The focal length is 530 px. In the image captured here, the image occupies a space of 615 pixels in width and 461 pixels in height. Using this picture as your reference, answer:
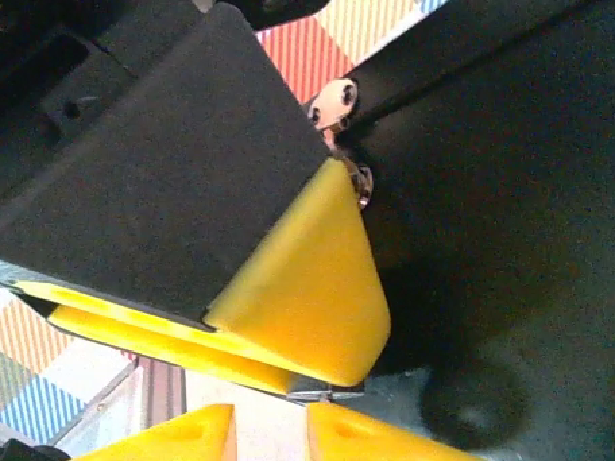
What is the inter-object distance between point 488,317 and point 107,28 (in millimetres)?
83

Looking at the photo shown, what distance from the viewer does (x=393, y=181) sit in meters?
0.114

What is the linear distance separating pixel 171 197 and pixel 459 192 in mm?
55

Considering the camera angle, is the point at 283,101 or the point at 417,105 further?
the point at 417,105

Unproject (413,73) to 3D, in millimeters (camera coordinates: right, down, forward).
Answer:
(20, -30, 104)

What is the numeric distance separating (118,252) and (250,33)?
4.3 centimetres

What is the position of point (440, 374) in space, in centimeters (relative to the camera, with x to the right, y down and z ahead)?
(2.6, 2.8, 10.7)

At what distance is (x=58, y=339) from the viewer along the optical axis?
0.608 m

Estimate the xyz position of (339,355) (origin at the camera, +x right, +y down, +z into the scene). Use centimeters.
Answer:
(0.5, 2.2, 9.3)

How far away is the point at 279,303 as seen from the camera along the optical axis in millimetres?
79

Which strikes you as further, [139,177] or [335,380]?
[335,380]

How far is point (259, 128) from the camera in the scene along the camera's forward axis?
0.273 ft

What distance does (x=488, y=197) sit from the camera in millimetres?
96

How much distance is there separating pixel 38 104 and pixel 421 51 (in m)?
0.069

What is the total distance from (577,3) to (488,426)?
0.233 feet

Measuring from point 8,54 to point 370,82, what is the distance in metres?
0.070

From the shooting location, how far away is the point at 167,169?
7.6 centimetres

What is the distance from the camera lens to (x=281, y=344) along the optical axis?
0.266 ft

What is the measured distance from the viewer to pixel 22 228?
67mm

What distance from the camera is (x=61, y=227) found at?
2.70 inches

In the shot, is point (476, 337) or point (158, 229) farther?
point (476, 337)
